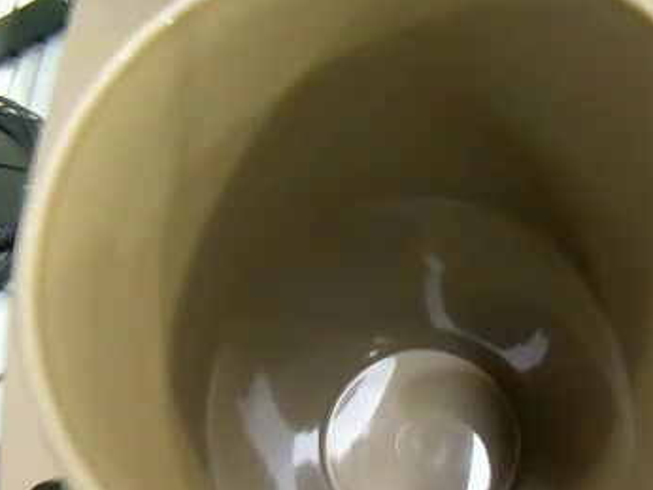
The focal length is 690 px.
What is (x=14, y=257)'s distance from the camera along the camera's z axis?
2.068 ft

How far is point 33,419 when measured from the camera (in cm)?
45.0

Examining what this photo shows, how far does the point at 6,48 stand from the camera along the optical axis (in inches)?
28.35

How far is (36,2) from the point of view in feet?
2.418

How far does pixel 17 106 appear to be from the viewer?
0.685 meters
